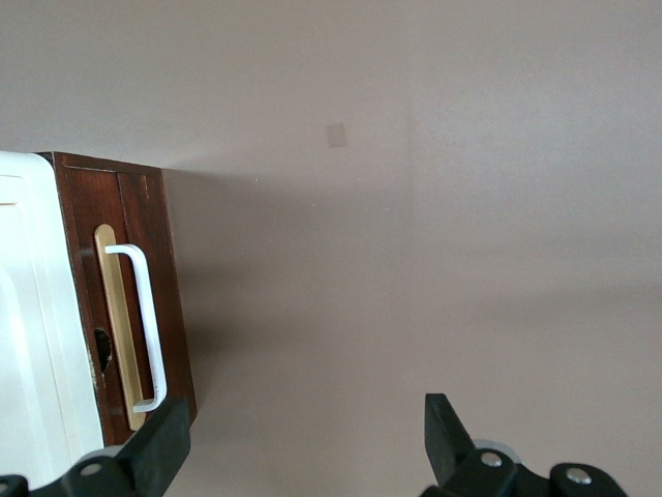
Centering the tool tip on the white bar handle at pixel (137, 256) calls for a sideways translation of 0.175 metres to the left.
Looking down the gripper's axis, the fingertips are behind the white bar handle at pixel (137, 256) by 0.225 metres.
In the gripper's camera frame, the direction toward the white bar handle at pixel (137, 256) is up.
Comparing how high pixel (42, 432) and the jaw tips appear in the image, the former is lower.
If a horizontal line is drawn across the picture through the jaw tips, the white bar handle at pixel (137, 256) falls above it.
